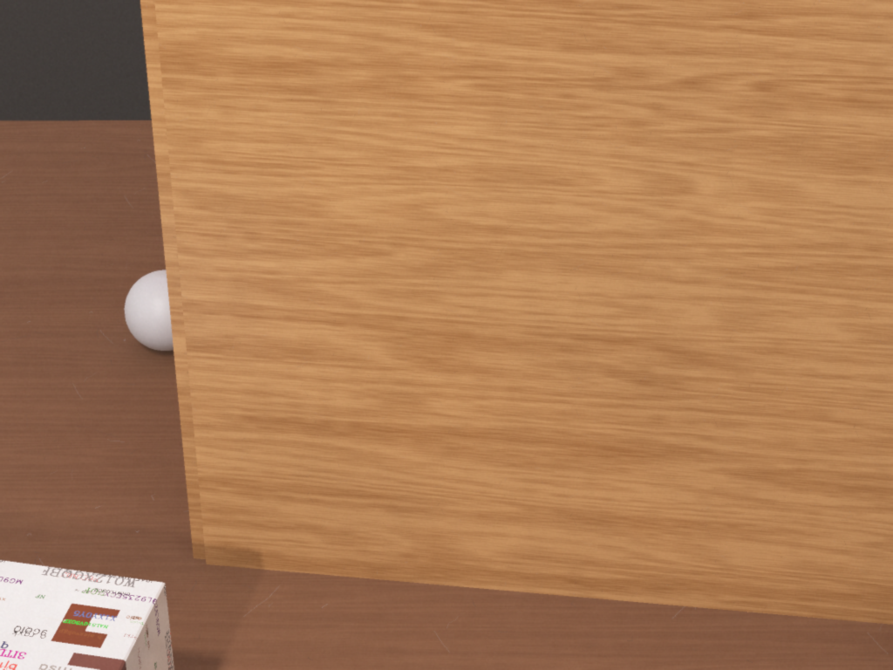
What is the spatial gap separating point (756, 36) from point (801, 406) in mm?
175

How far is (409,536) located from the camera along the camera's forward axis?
1.05 m

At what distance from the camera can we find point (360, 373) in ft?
3.30

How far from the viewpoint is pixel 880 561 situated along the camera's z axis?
1.02 meters

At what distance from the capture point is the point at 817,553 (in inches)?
40.22

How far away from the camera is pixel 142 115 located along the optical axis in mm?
2862

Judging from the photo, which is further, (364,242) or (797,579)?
(797,579)

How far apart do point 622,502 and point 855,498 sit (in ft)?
0.33

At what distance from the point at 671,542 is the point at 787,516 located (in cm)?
5.4

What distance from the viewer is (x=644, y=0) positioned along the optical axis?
0.89m

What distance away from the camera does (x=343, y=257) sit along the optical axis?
973 mm

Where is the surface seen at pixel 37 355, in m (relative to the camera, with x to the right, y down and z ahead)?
(-0.218, 0.011, 1.227)

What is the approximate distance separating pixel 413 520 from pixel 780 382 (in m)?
0.18

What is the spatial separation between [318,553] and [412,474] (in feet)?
0.22

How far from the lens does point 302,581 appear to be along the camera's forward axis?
42.04 inches

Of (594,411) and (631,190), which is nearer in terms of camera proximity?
(631,190)

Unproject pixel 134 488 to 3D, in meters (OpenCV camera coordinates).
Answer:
(-0.153, 0.075, 1.129)

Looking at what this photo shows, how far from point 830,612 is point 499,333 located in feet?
0.67

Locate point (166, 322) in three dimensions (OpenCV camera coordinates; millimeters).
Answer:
(-146, -7, 1202)

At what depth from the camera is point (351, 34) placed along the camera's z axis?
0.91 metres

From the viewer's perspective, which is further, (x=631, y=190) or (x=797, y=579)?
(x=797, y=579)
